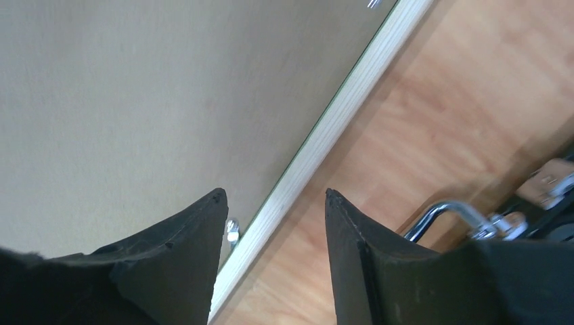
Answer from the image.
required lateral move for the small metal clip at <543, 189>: Right.
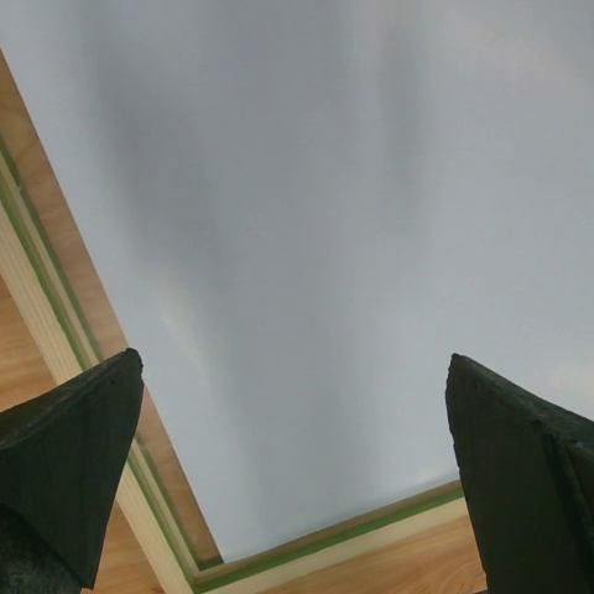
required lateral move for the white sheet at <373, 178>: Right.
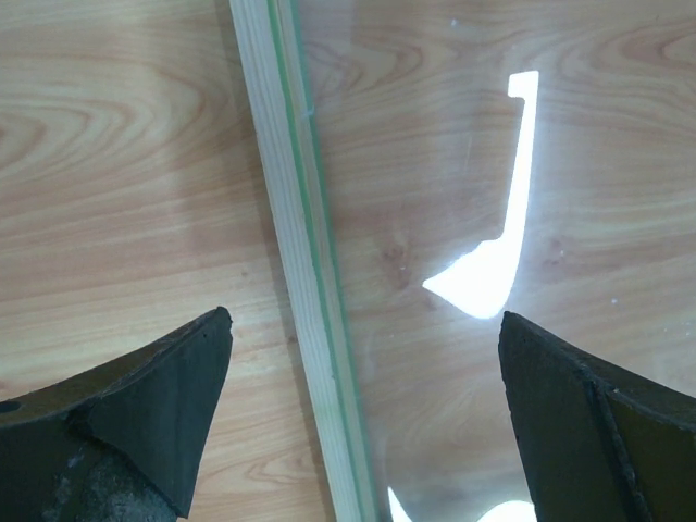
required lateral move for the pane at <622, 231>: Right.
